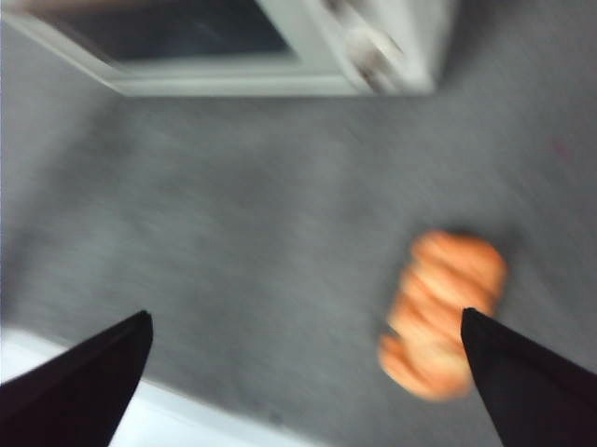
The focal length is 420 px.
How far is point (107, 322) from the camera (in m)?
0.42
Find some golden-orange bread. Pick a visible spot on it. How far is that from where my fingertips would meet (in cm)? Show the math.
Where the fingertips would meet: at (309, 323), depth ≈ 12.3 cm
Golden-orange bread: at (457, 272), depth ≈ 26.9 cm
Ahead = object depth − fingertip depth = 26.9 − 12.3 = 14.6 cm
Right of the fingertips ≈ 9.6 cm
Down from the fingertips ≈ 0.3 cm
Distance = √(ahead² + right² + down²) = √(14.6² + 9.6² + 0.3²) = 17.5 cm
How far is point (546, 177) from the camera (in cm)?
29.4
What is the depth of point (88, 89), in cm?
54.0
